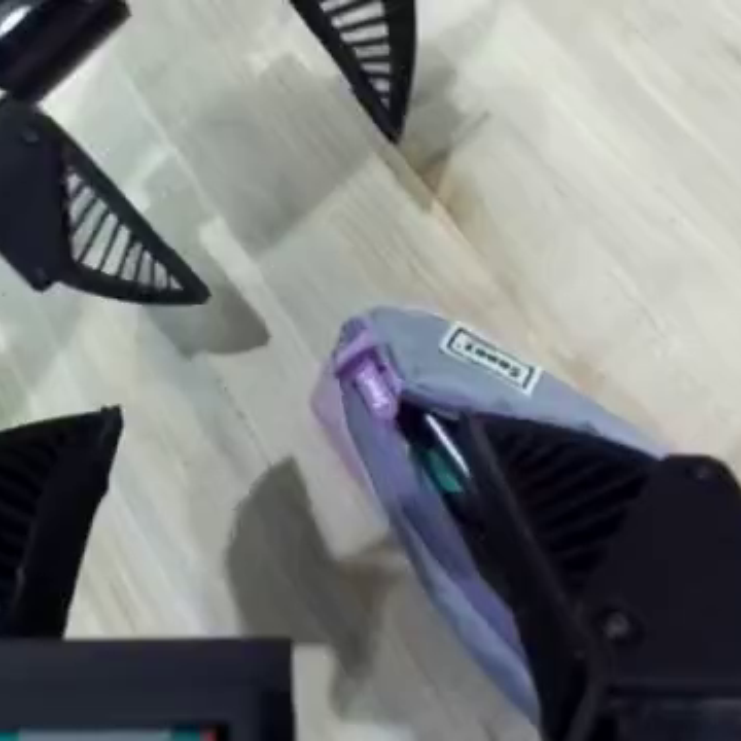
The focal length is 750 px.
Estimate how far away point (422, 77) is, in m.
0.380
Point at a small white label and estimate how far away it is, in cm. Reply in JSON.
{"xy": [468, 346], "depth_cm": 29.9}
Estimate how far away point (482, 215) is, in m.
0.360
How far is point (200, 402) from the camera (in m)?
0.381
